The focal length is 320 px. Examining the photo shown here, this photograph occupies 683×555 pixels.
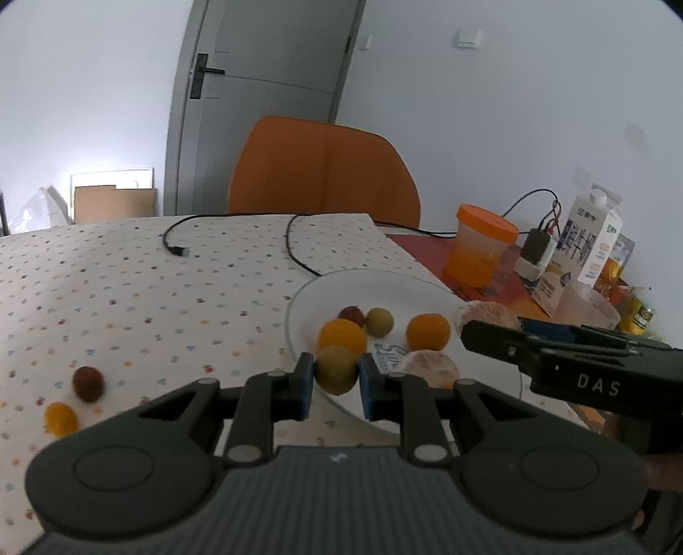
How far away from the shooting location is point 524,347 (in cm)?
14.0

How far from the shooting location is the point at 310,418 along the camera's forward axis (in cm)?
20.7

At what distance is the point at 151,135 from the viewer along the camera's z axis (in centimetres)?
122.9

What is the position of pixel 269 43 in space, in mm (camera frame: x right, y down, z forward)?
(-349, -1202, 1216)

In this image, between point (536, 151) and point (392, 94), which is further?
point (392, 94)

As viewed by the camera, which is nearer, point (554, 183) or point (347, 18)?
point (554, 183)

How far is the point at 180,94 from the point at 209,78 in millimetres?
159

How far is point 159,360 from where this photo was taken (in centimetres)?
21.3

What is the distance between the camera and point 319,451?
0.060 metres

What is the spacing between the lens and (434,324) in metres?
0.274

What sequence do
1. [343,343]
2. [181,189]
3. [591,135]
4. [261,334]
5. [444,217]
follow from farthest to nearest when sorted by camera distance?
[181,189], [444,217], [591,135], [261,334], [343,343]

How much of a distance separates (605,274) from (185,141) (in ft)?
5.627

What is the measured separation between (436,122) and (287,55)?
883 mm

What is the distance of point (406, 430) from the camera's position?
0.228 feet

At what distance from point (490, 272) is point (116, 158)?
1640 millimetres

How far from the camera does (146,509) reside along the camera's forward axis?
37 millimetres

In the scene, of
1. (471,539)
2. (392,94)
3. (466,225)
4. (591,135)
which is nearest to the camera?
(471,539)

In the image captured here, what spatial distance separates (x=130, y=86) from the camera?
3.376 feet

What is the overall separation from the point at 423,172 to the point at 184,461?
1.232m

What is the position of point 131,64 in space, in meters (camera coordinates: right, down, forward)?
(-0.972, -1.031, 0.967)

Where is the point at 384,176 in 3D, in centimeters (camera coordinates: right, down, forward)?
(11.4, -27.4, 76.5)

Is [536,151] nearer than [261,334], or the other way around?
[261,334]

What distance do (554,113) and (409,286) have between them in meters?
0.772
